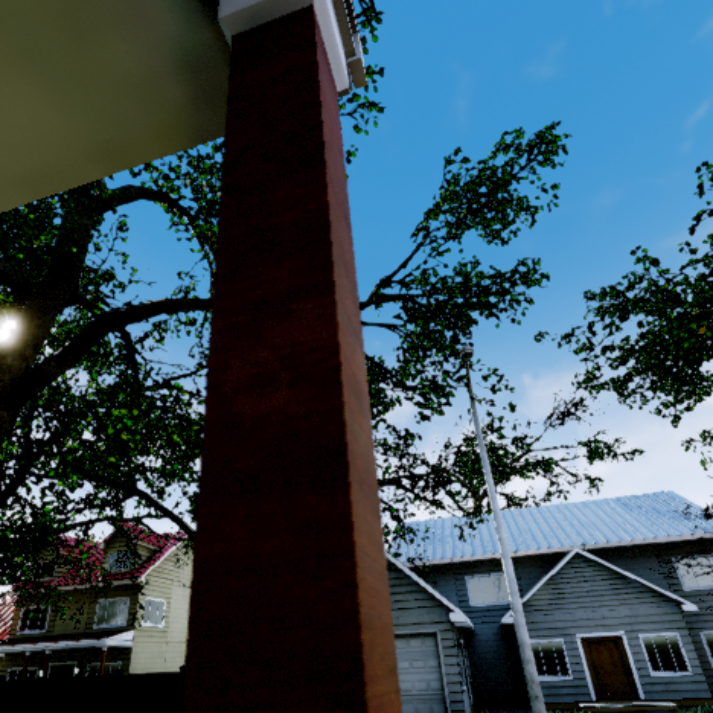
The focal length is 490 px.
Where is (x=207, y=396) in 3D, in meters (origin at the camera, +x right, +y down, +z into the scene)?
(-0.14, 0.04, 0.44)

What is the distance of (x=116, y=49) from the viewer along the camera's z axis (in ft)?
3.10

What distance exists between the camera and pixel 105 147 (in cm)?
110

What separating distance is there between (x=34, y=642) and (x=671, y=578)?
3006cm

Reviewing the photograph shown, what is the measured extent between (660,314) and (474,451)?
9954mm

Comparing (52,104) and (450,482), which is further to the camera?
(450,482)

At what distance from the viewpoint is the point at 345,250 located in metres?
0.58

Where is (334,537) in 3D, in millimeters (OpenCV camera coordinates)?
(-17, 132, 343)

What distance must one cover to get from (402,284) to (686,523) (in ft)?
64.3

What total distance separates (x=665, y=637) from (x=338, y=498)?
78.0ft

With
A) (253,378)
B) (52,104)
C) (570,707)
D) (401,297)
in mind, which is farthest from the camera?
(570,707)

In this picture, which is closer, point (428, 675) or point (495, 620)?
point (428, 675)

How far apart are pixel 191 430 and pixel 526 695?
18.6 meters

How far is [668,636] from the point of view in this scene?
1829cm

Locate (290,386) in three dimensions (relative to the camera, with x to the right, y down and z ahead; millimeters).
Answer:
(-59, 27, 420)

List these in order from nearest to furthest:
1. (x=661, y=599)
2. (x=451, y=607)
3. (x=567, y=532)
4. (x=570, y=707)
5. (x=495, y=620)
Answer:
(x=451, y=607)
(x=570, y=707)
(x=661, y=599)
(x=495, y=620)
(x=567, y=532)

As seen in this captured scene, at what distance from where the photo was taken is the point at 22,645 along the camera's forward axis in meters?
21.6

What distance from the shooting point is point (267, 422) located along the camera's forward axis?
406 mm

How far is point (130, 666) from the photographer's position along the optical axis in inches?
863

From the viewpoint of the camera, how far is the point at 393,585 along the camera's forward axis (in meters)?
16.7

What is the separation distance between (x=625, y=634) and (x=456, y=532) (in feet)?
31.9

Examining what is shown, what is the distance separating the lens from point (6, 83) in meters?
0.97

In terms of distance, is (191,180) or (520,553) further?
(520,553)
